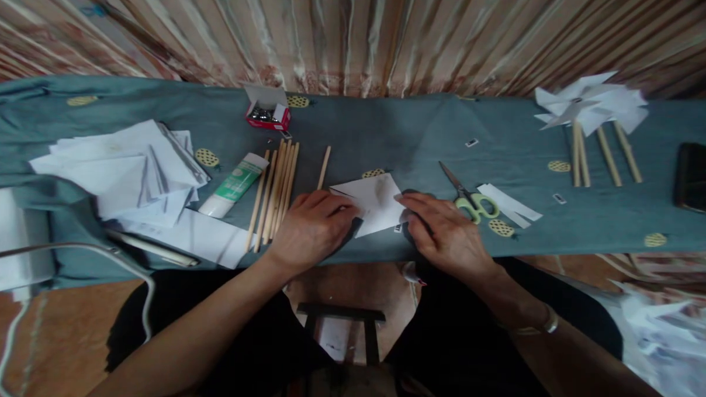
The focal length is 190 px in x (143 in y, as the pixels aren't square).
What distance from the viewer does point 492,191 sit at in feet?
1.005

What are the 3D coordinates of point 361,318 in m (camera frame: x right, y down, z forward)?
(0.027, 0.544, 0.620)

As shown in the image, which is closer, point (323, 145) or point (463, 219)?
point (463, 219)

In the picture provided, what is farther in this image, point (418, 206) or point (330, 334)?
point (330, 334)

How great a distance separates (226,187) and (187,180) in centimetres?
5.8

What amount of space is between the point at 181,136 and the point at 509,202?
0.504m

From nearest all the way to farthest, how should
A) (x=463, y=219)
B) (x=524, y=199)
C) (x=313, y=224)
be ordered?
1. (x=313, y=224)
2. (x=463, y=219)
3. (x=524, y=199)

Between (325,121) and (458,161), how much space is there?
227 mm

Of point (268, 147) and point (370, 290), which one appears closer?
point (268, 147)

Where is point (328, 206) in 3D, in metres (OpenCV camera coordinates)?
(-0.027, 0.011, 0.204)

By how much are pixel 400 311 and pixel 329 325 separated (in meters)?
0.254

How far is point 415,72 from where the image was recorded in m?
0.556

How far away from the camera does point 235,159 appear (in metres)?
0.267

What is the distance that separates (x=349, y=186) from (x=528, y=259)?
3.193 ft

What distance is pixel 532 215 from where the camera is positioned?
304mm

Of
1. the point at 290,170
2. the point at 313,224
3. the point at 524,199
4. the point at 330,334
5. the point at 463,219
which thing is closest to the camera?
the point at 313,224

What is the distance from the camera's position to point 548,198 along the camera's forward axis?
32.1cm

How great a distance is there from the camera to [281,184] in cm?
26.0

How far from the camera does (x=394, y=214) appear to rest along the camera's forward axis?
273mm

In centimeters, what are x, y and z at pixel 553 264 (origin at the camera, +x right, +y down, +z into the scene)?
(81.8, 35.8, 81.0)

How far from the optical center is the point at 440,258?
211 mm

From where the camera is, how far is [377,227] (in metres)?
0.263

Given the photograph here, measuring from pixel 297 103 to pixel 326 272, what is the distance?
64.6cm
